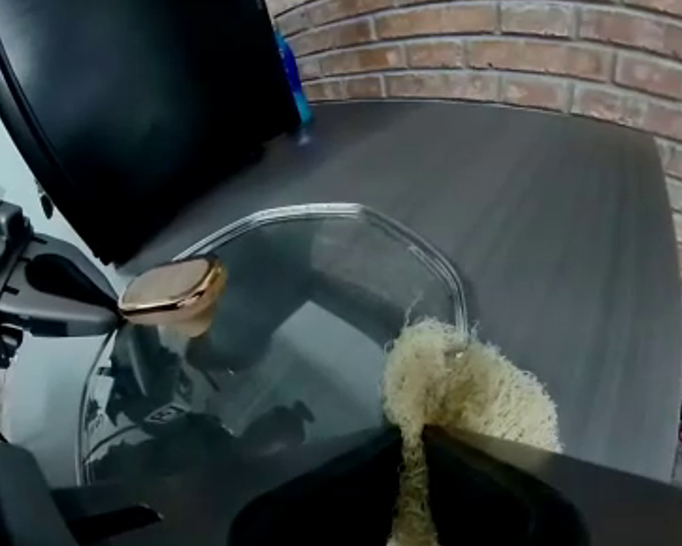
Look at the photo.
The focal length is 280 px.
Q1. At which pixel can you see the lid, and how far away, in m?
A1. (291, 319), 0.20 metres

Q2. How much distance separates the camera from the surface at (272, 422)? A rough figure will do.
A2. Roughly 0.15 metres.

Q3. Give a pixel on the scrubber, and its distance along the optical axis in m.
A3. (470, 385), 0.10 metres

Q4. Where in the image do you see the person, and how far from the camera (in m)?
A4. I can't answer that: there isn't a person in the photo.

